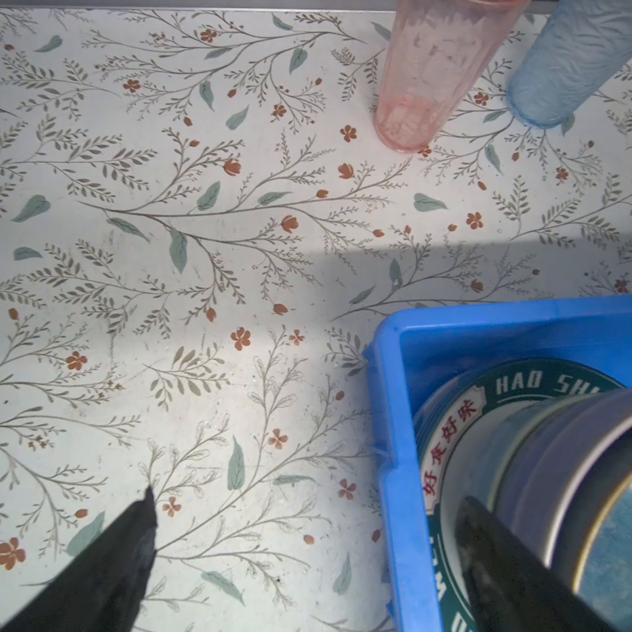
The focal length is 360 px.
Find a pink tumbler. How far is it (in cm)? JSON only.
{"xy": [450, 36], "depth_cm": 22.9}
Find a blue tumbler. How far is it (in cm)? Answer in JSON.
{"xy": [594, 33], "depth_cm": 27.3}
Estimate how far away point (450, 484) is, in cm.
23.2
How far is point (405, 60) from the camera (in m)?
0.26
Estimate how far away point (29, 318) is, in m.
0.28
